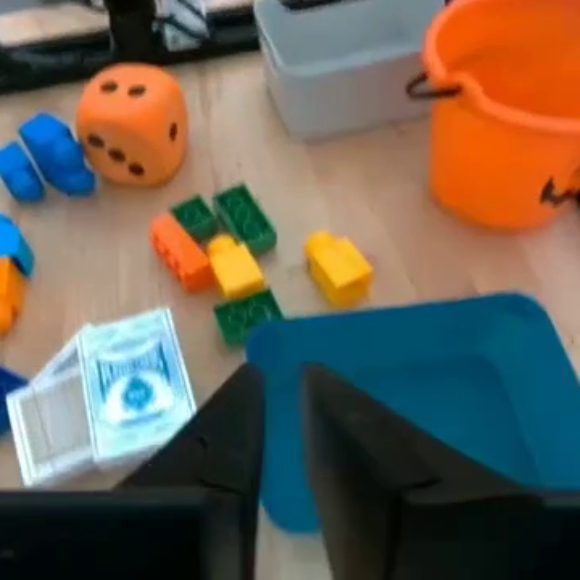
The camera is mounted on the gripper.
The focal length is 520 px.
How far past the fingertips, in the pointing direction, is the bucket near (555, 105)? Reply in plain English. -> 0.362 meters from the fingertips.
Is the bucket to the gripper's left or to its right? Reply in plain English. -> Right, no doubt.
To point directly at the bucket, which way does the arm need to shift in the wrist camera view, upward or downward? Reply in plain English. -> Should be up.
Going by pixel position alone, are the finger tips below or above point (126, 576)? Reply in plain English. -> In the frame, the finger tips are above point (126, 576).
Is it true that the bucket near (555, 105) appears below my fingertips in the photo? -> No.
